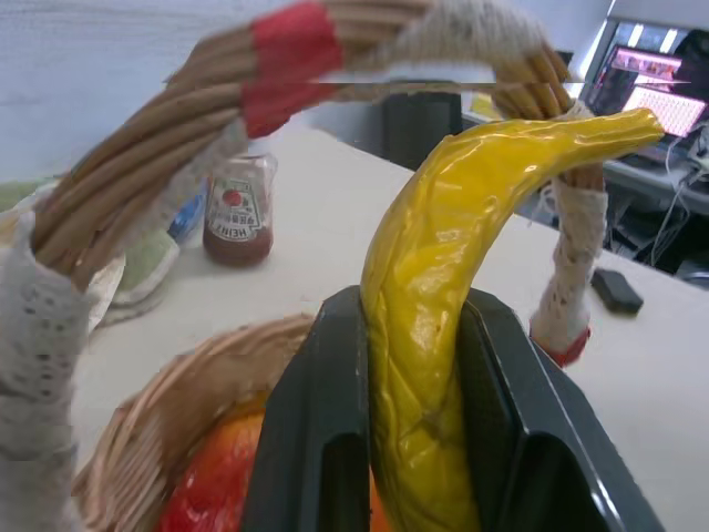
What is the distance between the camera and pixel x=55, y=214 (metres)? The depth is 0.092 metres.
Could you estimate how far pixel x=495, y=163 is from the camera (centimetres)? That's 8.9 centimetres.
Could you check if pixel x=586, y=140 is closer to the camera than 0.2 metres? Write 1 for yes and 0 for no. 1
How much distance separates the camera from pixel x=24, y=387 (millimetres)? Pixel x=24, y=387 sits about 105 millimetres away.
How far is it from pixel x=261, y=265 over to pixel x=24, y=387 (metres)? Somewhere around 0.329 metres.
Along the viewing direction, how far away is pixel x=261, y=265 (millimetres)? Depth: 433 millimetres.
